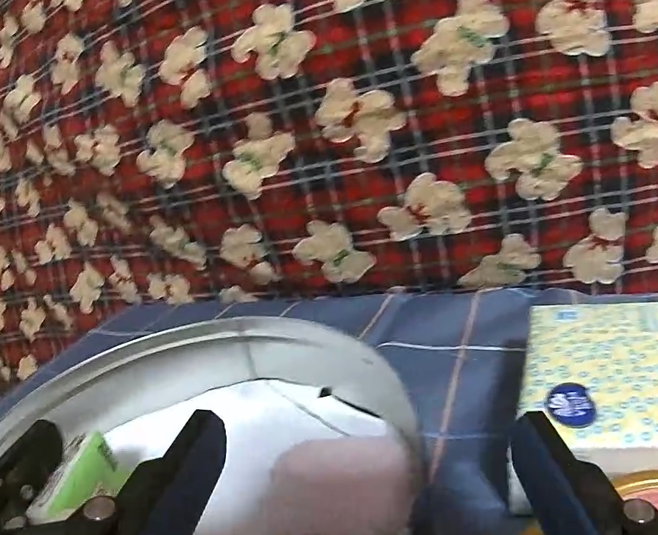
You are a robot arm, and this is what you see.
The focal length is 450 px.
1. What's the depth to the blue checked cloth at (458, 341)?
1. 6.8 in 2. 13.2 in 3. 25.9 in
2. 13.2 in
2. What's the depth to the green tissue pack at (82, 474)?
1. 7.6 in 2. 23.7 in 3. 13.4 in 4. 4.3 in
1. 7.6 in
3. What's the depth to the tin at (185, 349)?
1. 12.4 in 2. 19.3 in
1. 12.4 in
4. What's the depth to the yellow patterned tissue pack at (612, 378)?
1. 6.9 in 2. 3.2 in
1. 6.9 in
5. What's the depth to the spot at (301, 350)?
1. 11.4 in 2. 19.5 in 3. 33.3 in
1. 11.4 in
